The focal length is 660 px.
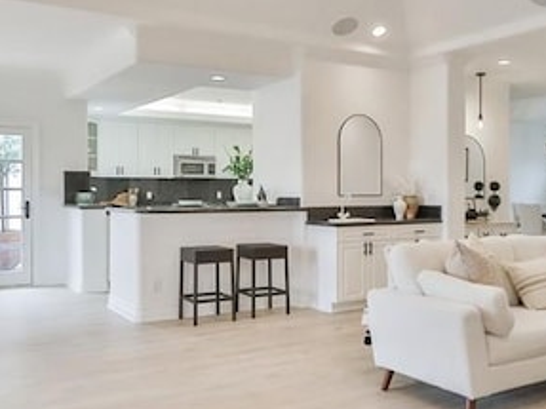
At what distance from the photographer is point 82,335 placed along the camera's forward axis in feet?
18.8

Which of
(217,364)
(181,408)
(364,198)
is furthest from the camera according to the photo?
(364,198)

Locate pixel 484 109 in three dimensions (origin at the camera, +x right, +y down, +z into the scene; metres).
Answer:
(3.00, -1.34, 9.19)

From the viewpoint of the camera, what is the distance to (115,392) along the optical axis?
13.2ft

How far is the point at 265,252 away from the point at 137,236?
1214 mm

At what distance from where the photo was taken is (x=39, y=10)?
19.2ft

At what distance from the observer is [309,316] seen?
6.37m

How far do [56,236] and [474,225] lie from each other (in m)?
5.60

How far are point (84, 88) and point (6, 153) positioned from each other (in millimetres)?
1574

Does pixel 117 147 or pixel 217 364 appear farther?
pixel 117 147

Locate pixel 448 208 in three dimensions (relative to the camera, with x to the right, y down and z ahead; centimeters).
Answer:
(195, 5, 717)

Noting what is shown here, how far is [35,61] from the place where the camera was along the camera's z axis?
8.25 metres

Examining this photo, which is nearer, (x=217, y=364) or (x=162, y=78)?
(x=217, y=364)

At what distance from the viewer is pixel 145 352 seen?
16.6ft

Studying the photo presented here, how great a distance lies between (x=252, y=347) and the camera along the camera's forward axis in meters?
5.14

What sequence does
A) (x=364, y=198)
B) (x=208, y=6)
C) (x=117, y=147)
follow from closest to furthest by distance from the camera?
(x=208, y=6) < (x=364, y=198) < (x=117, y=147)

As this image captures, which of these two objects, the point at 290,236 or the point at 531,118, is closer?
the point at 290,236

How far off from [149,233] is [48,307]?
5.58 feet

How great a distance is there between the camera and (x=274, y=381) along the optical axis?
4.17 metres

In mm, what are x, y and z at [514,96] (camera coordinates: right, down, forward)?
(3916, -1747, 10450)

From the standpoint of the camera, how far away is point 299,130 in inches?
279

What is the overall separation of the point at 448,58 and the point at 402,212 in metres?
1.75

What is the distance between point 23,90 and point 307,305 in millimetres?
4754
